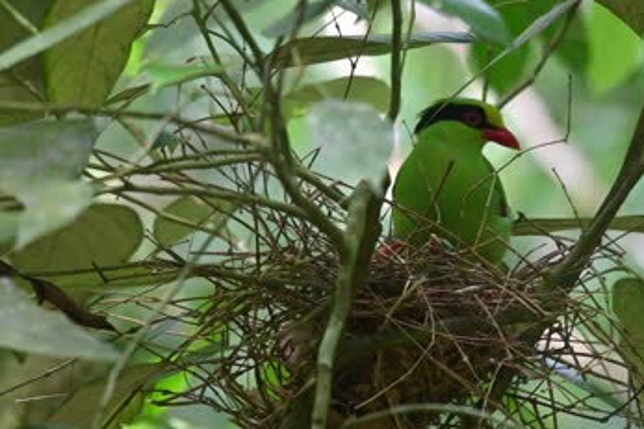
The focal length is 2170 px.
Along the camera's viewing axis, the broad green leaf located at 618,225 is one thousand eleven millimetres out.
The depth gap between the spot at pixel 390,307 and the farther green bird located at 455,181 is one hundred ninety-four millimetres.
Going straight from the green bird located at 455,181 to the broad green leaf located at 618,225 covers one hundred fifty millimetres.
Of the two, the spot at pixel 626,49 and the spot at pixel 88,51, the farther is the spot at pixel 626,49.
